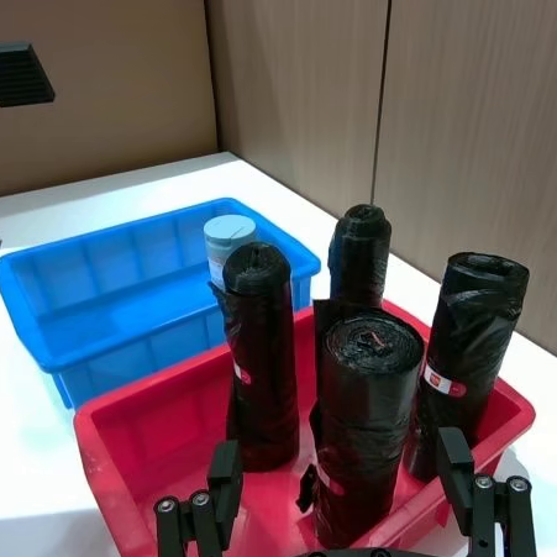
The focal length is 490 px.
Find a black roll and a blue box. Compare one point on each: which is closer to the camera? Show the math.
Black roll: pixel (361, 237), depth ≈ 31.8 cm
Blue box: pixel (111, 305), depth ≈ 49.4 cm
Depths: 31.8 < 49.4
Closer: black roll
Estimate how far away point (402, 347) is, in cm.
21.9
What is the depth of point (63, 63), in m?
0.663
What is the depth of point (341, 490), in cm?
25.7
